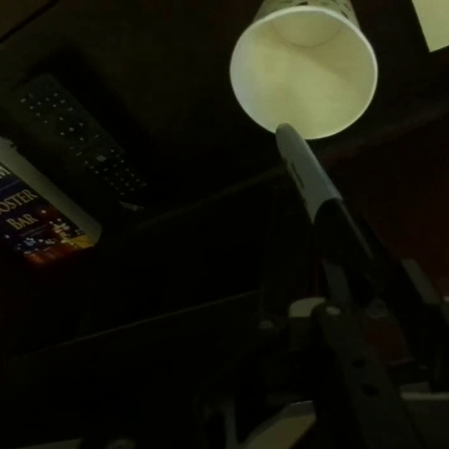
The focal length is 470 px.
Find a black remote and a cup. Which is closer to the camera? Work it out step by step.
Black remote: pixel (84, 137), depth: about 43.3 cm
Cup: pixel (304, 70), depth: about 33.0 cm
Compare the depths: 33.0 < 43.3
Closer: cup
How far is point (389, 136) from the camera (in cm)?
44.4
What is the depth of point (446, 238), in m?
0.343
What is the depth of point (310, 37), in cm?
33.7
